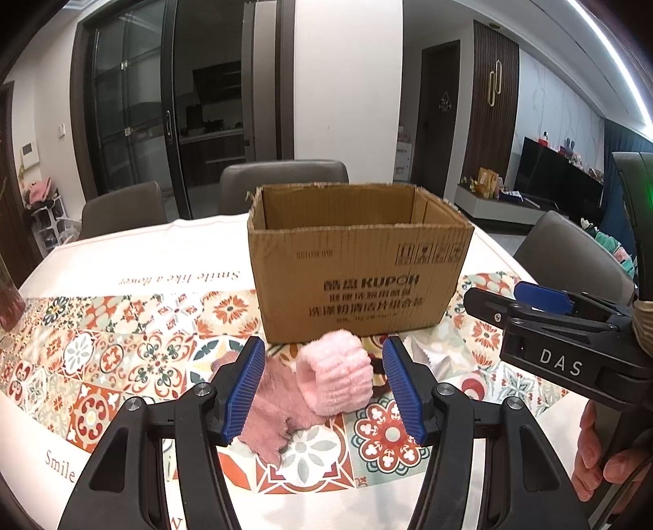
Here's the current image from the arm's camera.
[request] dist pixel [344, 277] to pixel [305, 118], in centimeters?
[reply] 125.8
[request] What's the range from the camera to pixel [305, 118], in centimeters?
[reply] 115.8
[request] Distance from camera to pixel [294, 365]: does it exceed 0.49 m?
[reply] no
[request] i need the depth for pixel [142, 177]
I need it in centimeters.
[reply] 128.6
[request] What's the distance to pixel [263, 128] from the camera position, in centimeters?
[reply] 130.8
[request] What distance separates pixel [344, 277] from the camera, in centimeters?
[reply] 24.3
